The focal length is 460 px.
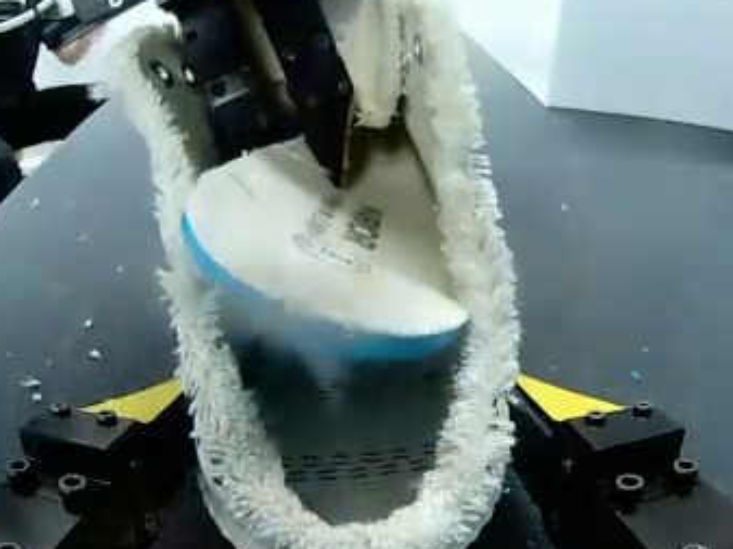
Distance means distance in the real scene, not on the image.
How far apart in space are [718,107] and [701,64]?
0.056m

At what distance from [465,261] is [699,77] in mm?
394

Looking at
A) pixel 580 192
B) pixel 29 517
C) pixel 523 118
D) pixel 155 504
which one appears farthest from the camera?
pixel 523 118

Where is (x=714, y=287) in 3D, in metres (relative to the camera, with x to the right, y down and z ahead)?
(0.163, 0.011, 0.170)

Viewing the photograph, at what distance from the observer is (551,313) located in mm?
161

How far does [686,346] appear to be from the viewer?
14.5 cm

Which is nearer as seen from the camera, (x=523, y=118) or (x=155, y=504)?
(x=155, y=504)

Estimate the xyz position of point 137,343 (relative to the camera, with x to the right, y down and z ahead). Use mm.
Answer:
(-79, 26, 144)

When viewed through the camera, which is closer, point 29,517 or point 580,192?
point 29,517

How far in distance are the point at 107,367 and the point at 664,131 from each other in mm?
416

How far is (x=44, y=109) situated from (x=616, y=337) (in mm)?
1444

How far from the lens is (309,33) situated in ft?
0.454

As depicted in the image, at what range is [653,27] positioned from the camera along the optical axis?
0.286 m

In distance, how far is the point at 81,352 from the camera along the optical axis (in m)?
0.138

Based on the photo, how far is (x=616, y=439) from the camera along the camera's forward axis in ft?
0.232

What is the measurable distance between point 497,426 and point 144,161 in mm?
248

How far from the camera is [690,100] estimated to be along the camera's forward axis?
1.078ft

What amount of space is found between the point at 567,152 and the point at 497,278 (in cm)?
21.2

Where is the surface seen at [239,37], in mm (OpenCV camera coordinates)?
(-44, -80, 137)

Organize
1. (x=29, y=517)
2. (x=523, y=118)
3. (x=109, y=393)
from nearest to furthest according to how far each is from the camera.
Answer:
(x=29, y=517), (x=109, y=393), (x=523, y=118)

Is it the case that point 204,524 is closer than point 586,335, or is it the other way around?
point 204,524

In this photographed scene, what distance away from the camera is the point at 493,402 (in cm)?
9.1

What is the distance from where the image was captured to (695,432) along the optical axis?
0.383 ft
